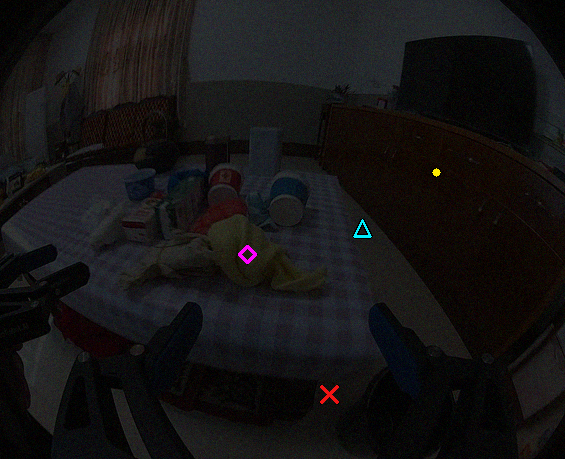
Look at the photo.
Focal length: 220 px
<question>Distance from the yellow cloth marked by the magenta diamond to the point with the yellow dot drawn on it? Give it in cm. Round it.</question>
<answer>~103 cm</answer>
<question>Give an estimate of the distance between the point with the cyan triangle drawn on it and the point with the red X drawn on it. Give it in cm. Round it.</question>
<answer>~104 cm</answer>
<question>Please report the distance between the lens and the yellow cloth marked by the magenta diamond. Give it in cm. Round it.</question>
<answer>~21 cm</answer>
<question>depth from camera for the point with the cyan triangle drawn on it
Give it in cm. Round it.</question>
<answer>~132 cm</answer>
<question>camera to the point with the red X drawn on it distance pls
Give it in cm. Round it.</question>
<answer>~50 cm</answer>
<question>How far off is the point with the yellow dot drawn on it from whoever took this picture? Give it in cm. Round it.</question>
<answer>~81 cm</answer>
